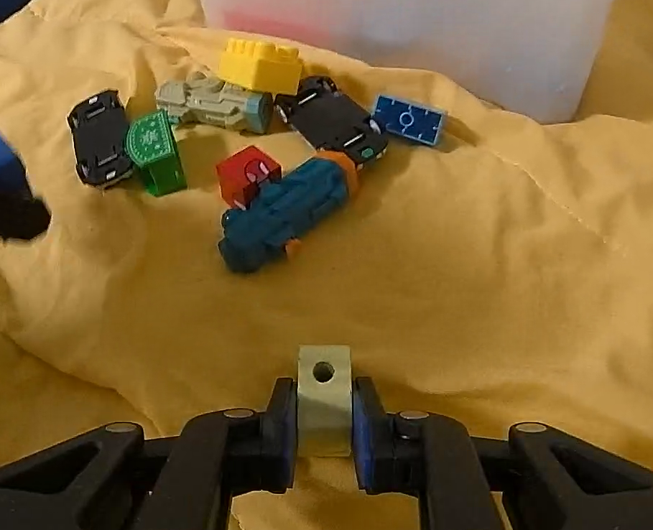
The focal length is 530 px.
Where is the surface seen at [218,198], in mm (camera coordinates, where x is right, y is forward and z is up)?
(-46, 222, 28)

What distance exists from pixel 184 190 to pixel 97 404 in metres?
0.103

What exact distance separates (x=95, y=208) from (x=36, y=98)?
11.1 cm

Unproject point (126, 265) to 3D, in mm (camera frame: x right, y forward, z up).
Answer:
(-79, 200, 0)

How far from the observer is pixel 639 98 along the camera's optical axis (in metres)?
0.264

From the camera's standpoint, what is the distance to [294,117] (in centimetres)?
23.5

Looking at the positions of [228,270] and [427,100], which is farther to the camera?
[427,100]

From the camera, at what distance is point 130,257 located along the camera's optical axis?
7.99 inches

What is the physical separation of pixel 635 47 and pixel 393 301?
27.6 cm

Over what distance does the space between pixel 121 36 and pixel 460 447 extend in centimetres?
31.3

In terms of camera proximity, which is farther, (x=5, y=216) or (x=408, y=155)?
(x=408, y=155)

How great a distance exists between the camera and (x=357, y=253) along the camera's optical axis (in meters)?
0.201

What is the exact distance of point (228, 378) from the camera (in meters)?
0.170

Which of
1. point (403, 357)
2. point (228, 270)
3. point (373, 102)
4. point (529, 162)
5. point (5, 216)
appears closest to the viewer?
point (5, 216)

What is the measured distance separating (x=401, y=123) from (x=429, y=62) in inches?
2.22

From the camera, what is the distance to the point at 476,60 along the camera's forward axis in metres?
0.242

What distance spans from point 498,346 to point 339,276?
6.2cm

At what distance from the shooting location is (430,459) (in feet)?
0.260

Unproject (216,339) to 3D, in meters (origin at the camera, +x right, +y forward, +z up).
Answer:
(-0.037, 0.179, -0.025)

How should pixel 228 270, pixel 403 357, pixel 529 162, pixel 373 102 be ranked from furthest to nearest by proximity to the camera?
pixel 373 102 → pixel 529 162 → pixel 228 270 → pixel 403 357

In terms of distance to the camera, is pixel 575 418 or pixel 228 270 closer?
pixel 575 418

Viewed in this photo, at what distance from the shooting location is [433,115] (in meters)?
0.221

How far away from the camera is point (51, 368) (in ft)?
0.564
